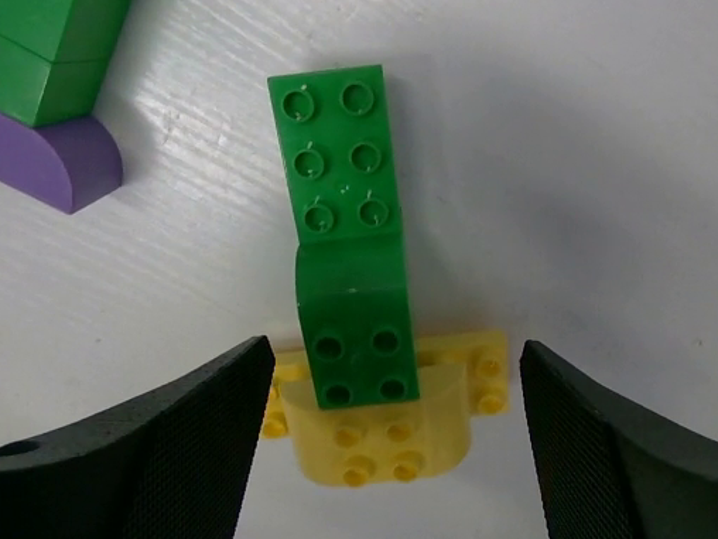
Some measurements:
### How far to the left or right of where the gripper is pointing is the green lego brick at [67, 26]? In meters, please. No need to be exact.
left 0.08 metres

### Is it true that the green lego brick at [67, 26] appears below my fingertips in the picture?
no

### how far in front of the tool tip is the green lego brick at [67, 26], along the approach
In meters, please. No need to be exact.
around 0.06 metres

